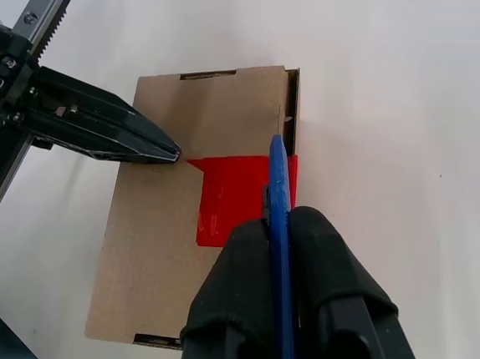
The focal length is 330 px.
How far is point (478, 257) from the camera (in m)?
0.180
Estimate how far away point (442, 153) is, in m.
0.201
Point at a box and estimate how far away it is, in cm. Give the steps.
Position in the image: (222, 113)
Opposite edges: (166, 346), (226, 71)
Apparent span = √((226 − 166)² + (346 − 71)²) = 281 px
Actual span ≈ 13.9 cm
Depth = focal length × actual span ÷ apparent span = 330 × 13.9 ÷ 281 = 16.3 cm
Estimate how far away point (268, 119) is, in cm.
16.6
